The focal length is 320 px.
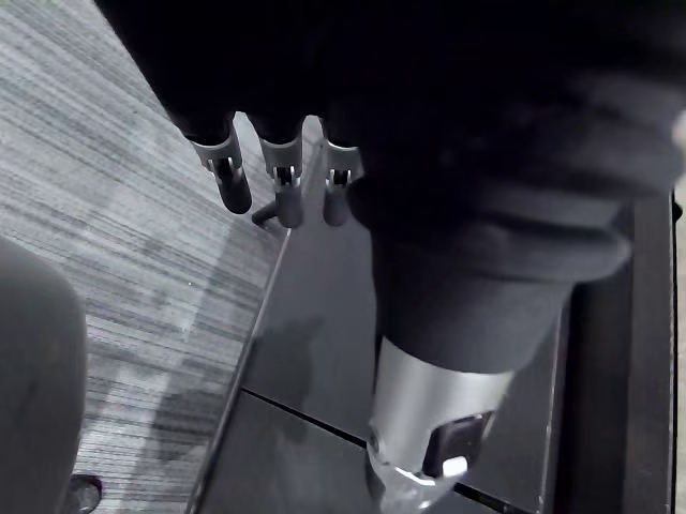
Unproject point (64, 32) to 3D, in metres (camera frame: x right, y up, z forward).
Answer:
(-0.427, 0.350, 0.475)

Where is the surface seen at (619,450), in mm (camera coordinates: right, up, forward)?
(106, -73, 128)

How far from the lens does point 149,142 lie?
550 millimetres

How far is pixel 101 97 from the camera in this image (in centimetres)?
50.6

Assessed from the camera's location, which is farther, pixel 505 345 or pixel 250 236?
pixel 250 236

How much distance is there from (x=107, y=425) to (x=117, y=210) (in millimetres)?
343

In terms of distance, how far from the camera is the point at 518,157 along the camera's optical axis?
42 mm

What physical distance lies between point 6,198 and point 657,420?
68.7cm

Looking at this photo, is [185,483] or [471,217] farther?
[185,483]

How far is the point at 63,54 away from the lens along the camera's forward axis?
476 mm

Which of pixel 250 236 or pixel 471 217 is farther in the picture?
pixel 250 236

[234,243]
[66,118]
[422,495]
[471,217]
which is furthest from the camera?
[234,243]

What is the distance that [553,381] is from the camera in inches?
6.10

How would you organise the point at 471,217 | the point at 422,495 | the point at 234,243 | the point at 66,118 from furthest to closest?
the point at 234,243 > the point at 66,118 > the point at 422,495 > the point at 471,217

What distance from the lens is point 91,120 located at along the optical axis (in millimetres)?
500

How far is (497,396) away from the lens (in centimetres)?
7.2

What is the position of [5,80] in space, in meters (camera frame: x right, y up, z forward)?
(-0.477, 0.257, 0.436)

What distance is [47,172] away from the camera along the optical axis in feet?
1.53

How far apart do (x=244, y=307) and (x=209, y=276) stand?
0.312ft

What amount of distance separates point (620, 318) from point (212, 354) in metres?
0.63

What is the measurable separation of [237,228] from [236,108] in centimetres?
61.9

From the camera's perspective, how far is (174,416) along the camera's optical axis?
57.5 centimetres

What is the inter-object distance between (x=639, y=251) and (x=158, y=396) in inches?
26.05
